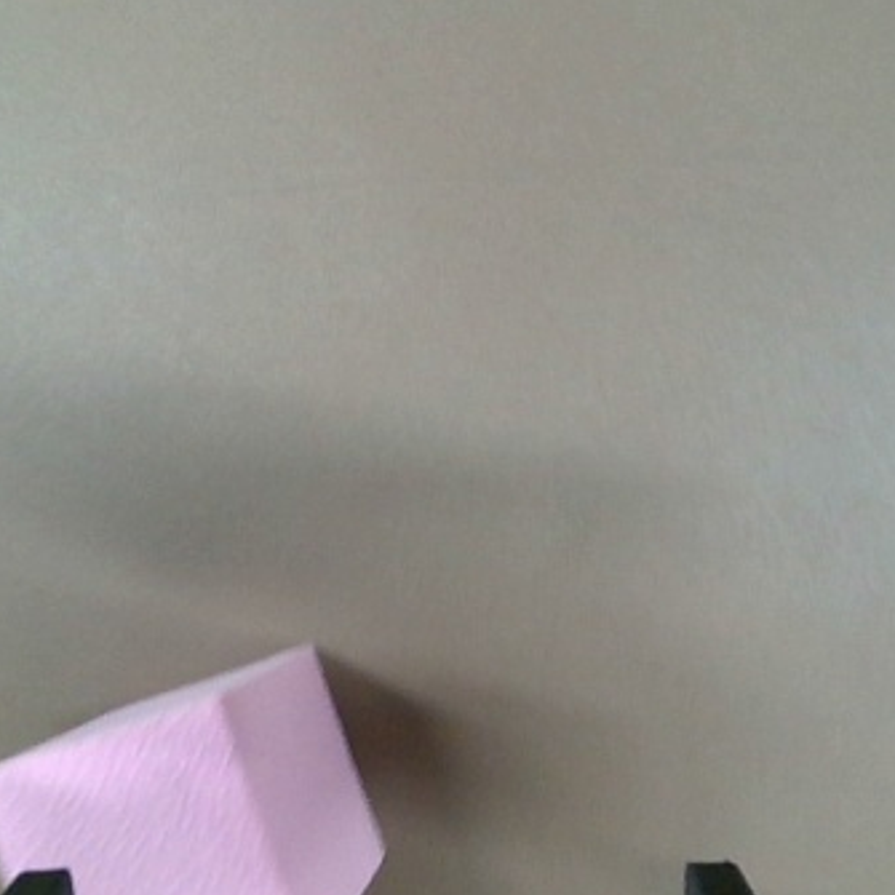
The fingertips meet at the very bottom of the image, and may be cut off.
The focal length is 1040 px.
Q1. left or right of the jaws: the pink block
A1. left

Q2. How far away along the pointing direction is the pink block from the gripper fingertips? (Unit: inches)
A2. 1.8 inches

